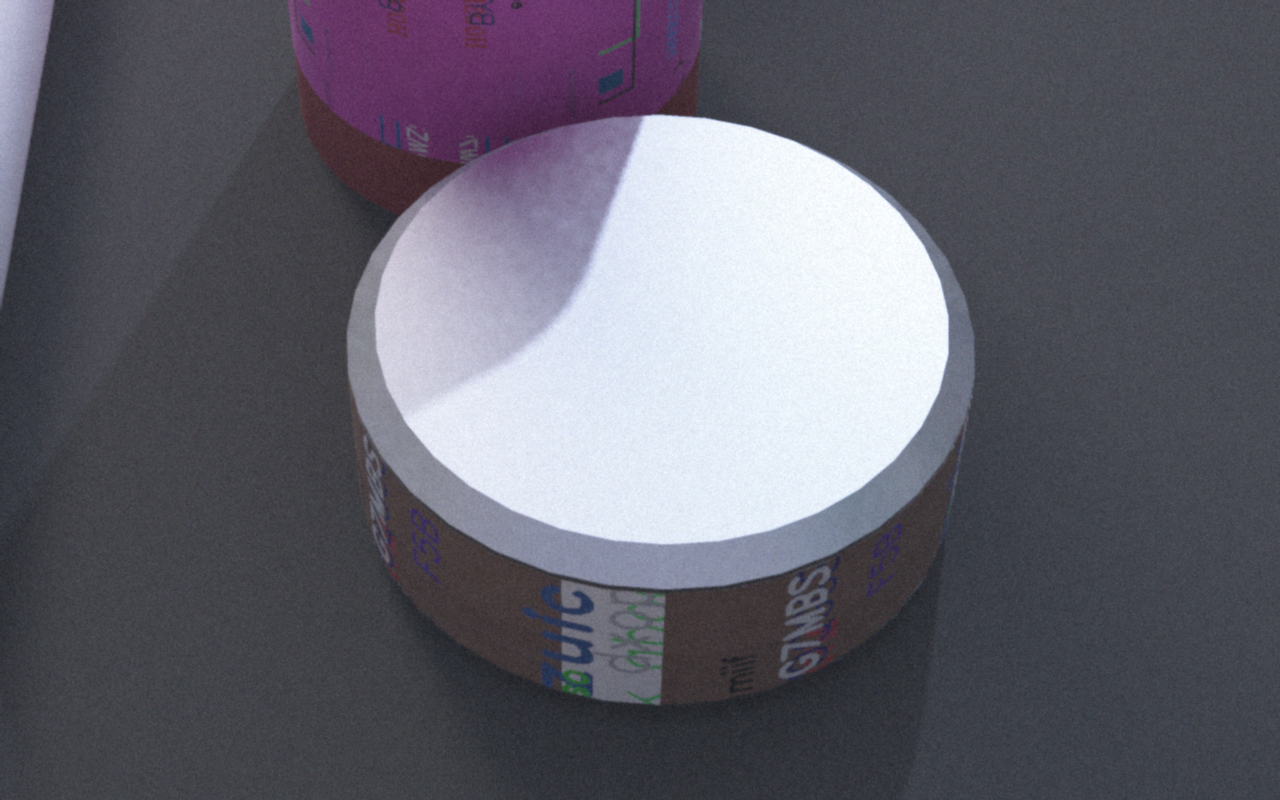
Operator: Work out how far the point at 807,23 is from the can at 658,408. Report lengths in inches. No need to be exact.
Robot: 5 inches
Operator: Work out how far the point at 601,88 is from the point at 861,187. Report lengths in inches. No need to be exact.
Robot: 2 inches
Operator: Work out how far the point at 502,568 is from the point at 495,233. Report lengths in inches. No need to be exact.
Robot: 2 inches
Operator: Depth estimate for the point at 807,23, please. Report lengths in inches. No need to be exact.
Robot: 17 inches
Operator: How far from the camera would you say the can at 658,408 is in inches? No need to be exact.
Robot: 13 inches
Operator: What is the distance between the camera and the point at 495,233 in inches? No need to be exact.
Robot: 14 inches
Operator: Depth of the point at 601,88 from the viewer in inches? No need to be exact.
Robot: 15 inches
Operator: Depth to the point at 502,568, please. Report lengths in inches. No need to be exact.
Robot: 13 inches
